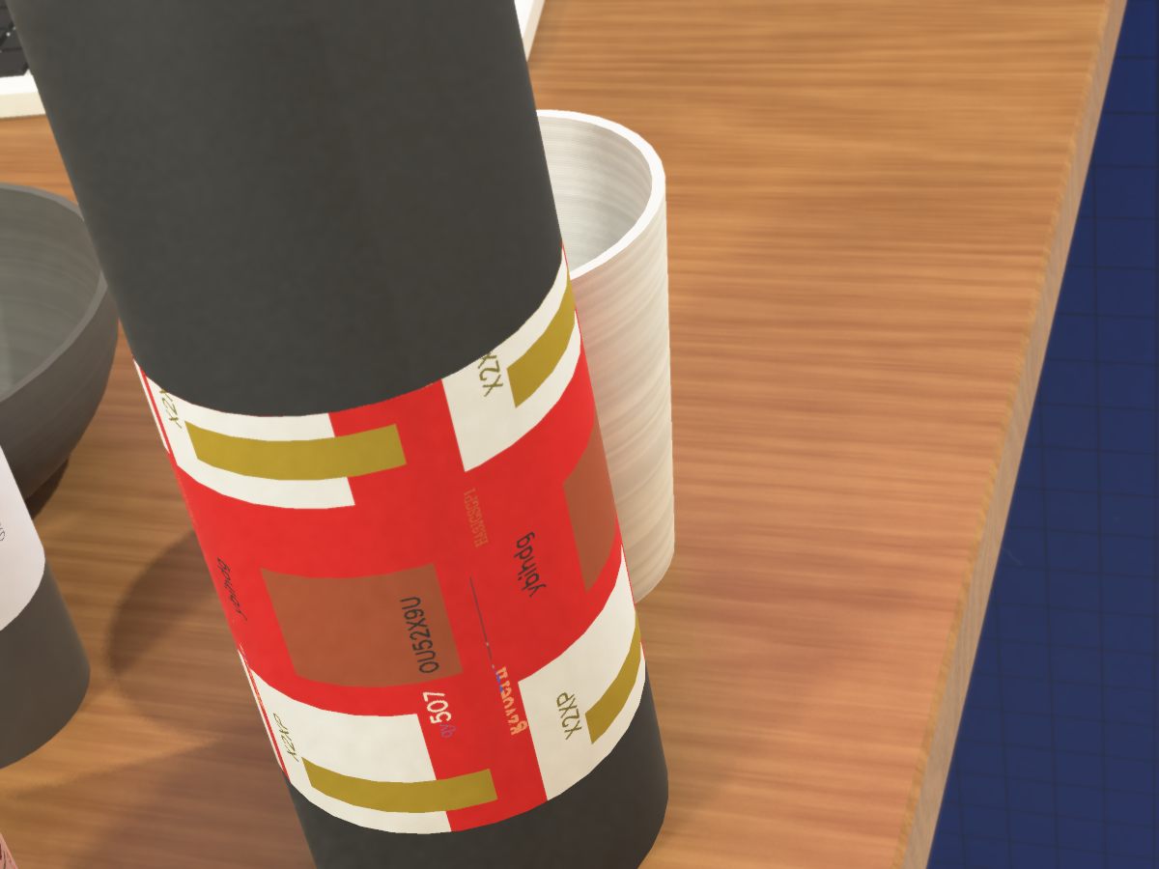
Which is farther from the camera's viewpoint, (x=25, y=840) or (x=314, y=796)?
(x=25, y=840)

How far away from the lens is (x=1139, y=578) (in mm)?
1106

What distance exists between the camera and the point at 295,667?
44.2 centimetres

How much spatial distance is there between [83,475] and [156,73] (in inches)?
12.63

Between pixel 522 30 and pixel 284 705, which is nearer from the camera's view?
pixel 284 705

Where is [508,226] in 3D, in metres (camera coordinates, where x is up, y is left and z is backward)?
(0.038, 0.013, -0.393)

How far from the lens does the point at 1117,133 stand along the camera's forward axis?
0.947 m

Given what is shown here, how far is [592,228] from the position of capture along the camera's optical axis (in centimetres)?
56.0

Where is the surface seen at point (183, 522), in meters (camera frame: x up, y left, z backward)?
(-0.026, 0.115, -0.627)

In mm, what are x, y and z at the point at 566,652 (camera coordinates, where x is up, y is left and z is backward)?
(-45, 3, -449)

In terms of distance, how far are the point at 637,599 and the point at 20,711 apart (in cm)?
16.2

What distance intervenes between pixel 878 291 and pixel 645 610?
0.151 meters

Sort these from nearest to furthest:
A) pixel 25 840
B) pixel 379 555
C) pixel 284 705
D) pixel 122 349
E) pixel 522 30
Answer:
pixel 379 555
pixel 284 705
pixel 25 840
pixel 122 349
pixel 522 30

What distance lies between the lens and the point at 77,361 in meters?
0.603

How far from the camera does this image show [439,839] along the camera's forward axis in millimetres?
465

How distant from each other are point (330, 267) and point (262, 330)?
19mm

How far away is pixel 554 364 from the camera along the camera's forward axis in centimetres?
41.8

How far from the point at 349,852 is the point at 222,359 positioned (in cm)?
14.0

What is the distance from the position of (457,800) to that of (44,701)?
0.500ft

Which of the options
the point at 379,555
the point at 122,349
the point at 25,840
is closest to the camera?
the point at 379,555

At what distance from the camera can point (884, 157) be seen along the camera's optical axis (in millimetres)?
721

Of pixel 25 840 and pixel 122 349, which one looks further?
pixel 122 349

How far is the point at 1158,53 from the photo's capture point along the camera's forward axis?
36.10 inches
